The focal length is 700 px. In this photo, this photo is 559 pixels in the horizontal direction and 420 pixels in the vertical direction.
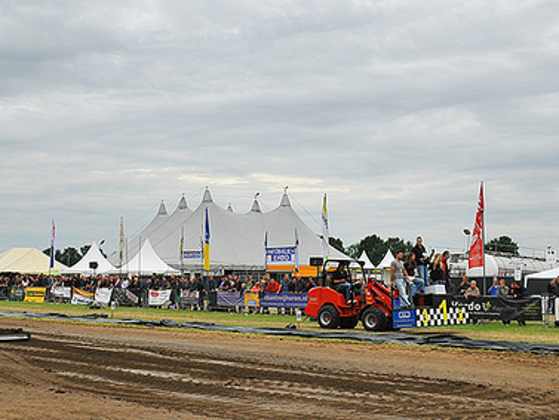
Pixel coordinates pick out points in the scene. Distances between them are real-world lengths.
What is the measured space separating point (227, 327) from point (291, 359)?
7.97 metres

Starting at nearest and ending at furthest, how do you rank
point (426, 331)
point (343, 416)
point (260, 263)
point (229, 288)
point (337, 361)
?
point (343, 416) → point (337, 361) → point (426, 331) → point (229, 288) → point (260, 263)

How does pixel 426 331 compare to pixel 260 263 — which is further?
pixel 260 263

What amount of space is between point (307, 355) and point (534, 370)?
4196 mm

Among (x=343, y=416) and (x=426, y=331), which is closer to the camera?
(x=343, y=416)

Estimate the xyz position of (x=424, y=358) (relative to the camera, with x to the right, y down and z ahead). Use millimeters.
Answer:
(2722, 2786, 13158)

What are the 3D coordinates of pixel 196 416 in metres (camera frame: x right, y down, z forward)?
(-0.90, 2.24, 7.56)

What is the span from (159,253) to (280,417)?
4298cm

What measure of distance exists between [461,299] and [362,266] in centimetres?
462

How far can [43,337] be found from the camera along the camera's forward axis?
55.9 feet

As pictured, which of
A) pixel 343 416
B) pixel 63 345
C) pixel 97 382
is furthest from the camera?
pixel 63 345

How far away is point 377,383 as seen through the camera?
9.86 m

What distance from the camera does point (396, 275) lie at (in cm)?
1906

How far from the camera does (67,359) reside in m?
12.5

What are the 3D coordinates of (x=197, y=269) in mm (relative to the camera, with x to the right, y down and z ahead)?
(-5470, 3994, 46864)

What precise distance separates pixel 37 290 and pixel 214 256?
11.9 meters

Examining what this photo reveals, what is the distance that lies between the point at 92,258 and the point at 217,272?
8905 mm

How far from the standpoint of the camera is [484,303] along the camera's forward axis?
2227 cm

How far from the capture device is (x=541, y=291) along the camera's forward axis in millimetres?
42196

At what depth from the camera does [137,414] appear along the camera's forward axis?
25.0ft

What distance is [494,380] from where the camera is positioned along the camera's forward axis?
10257 millimetres

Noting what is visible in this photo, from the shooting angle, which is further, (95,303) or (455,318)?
(95,303)

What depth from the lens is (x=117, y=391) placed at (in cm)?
923
